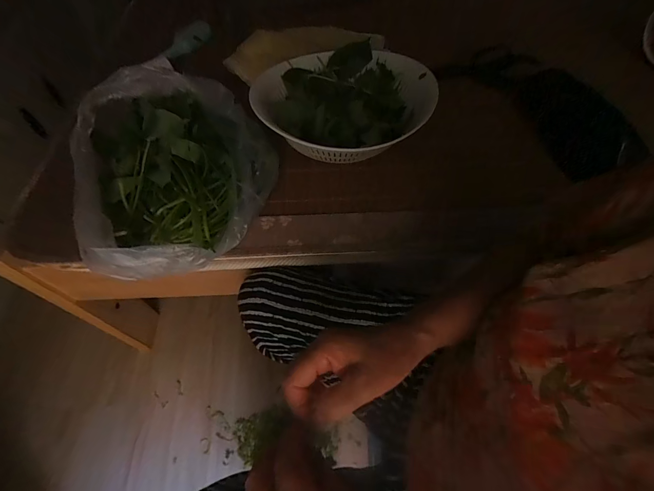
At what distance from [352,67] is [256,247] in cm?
34.7

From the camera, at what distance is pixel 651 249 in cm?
20.5

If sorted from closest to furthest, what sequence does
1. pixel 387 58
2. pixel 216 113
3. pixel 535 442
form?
pixel 535 442
pixel 216 113
pixel 387 58

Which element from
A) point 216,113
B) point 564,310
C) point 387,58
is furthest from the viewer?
point 387,58

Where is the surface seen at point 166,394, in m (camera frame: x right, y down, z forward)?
(-0.386, 0.358, 0.776)

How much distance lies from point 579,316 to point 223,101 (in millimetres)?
475

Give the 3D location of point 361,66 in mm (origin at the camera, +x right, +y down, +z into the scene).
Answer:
(58, -300, 541)

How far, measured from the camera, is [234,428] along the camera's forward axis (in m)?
0.74

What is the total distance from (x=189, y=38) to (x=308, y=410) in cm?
77.1

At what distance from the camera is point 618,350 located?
0.21 metres

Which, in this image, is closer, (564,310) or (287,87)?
(564,310)

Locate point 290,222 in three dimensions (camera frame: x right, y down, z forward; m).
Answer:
(-0.052, -0.034, 0.467)

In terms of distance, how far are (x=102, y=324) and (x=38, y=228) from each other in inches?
11.05

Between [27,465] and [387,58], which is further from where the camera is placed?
[27,465]

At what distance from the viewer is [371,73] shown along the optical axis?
1.726 feet

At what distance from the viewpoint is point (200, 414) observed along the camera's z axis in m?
0.76

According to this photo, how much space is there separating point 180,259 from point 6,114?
3.190 ft

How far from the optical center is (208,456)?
0.71m

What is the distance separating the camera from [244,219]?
0.44 metres

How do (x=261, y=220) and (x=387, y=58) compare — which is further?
(x=387, y=58)

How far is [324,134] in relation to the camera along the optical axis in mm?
461

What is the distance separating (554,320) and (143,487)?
0.86 m

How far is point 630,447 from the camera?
7.26 inches
